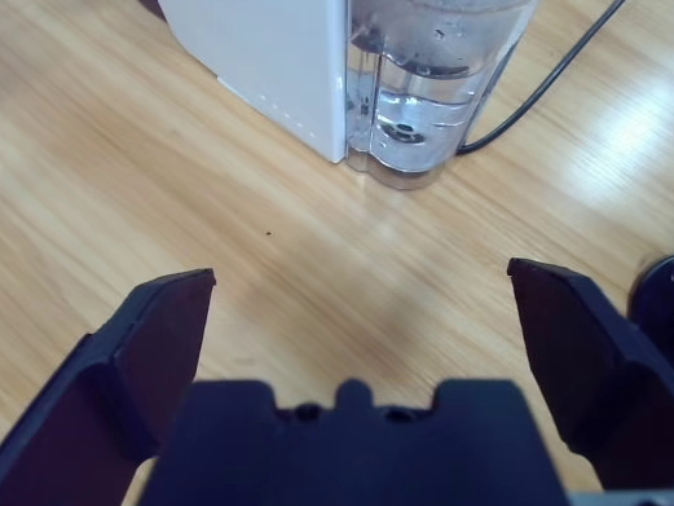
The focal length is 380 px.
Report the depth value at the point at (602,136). 0.309 meters
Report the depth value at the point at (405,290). 0.266 meters
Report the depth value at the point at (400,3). 0.166 meters
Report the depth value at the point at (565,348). 0.086 meters
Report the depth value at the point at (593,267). 0.270 meters
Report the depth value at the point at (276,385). 0.245 meters
